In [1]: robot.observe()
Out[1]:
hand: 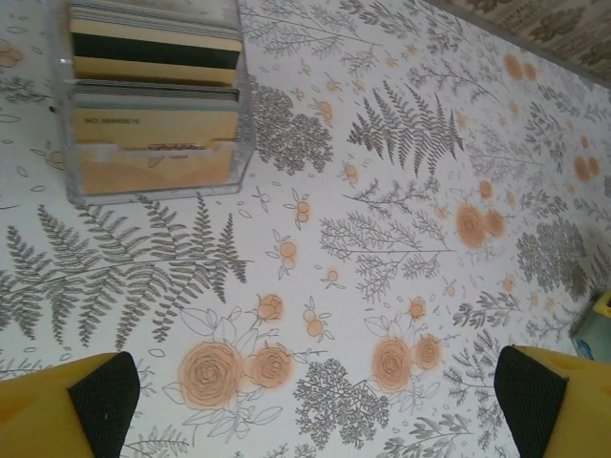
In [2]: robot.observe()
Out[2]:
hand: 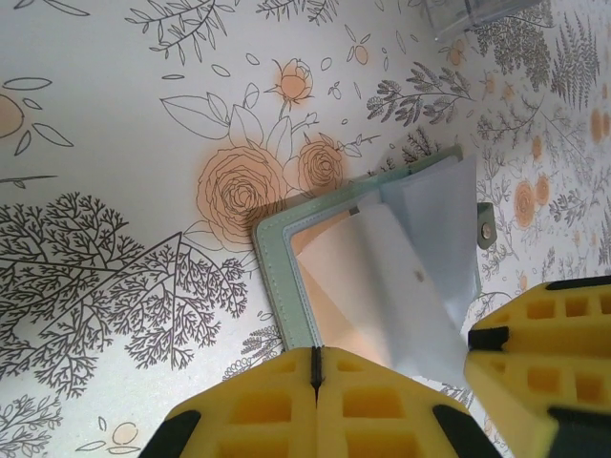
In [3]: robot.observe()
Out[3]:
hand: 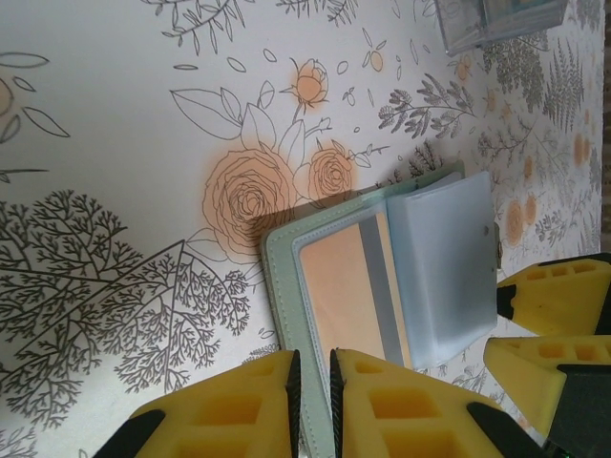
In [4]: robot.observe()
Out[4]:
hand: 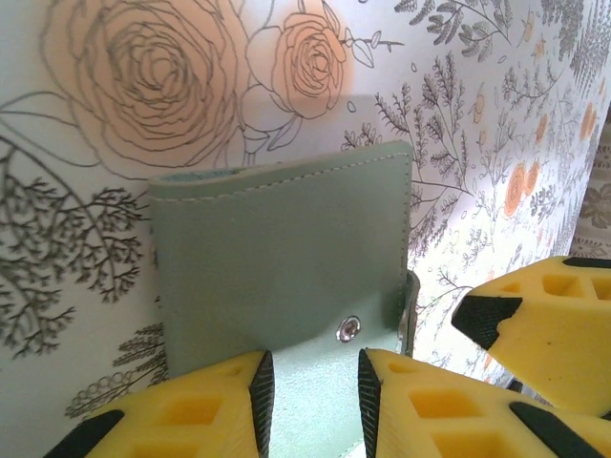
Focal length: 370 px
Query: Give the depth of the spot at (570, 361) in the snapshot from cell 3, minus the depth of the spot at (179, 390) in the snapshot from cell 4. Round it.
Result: 0.08 metres
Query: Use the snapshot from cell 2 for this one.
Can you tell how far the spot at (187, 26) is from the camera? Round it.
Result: 0.13 metres
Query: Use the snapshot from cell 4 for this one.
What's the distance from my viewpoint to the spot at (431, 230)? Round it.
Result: 0.18 metres
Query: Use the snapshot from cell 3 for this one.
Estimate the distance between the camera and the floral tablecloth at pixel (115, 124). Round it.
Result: 0.10 metres
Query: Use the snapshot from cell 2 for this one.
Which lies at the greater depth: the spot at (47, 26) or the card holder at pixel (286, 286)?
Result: The card holder at pixel (286, 286)
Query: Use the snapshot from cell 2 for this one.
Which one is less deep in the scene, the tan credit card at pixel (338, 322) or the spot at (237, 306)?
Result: The spot at (237, 306)
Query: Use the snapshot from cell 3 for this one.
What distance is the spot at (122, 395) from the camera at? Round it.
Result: 0.11 metres
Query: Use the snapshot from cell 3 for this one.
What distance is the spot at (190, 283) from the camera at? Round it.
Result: 0.12 metres
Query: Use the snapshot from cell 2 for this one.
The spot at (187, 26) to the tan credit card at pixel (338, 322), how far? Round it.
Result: 0.13 metres
